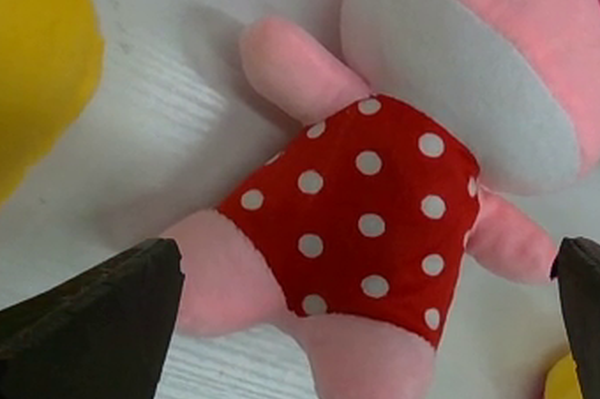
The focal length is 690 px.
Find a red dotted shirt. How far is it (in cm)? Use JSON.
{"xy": [360, 214], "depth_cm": 21.3}
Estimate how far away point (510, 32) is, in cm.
20.5
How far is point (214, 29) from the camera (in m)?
0.24
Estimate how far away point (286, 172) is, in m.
0.22
